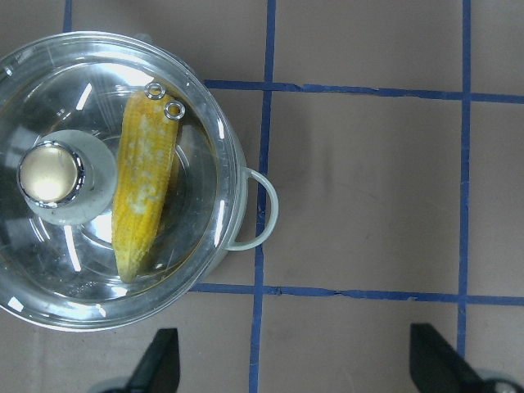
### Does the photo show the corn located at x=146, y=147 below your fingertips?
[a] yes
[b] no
b

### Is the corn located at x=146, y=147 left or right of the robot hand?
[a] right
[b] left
b

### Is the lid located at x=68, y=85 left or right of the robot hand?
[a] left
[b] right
a

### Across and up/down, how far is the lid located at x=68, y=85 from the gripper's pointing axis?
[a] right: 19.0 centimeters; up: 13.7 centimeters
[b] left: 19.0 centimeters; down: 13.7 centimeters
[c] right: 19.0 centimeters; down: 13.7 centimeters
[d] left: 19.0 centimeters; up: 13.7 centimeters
d

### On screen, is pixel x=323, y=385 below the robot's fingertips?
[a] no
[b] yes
b

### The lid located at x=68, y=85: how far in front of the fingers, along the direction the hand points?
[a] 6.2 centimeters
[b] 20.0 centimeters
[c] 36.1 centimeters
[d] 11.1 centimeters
b

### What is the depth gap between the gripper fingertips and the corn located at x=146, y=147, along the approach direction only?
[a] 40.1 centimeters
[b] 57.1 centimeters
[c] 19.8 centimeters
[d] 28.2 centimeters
c

